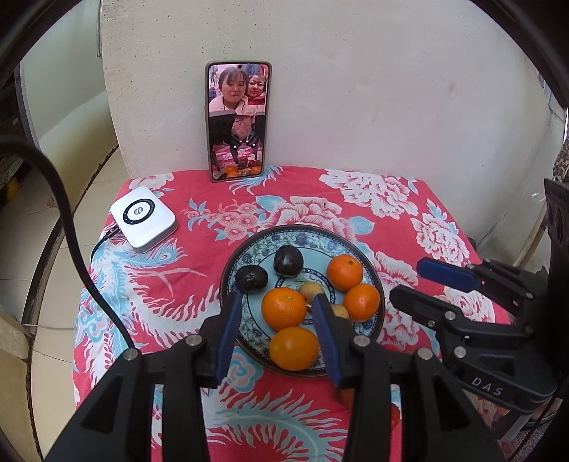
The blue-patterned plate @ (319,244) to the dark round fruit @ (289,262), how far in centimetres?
It's about 5.3 centimetres.
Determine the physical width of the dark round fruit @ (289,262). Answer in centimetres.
About 2.6 centimetres.
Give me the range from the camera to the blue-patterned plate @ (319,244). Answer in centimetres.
Estimated at 22.6 centimetres.
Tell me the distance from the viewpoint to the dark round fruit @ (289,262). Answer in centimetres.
Roughly 18.8 centimetres.
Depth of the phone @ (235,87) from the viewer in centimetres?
Somewhere near 19.8 centimetres.
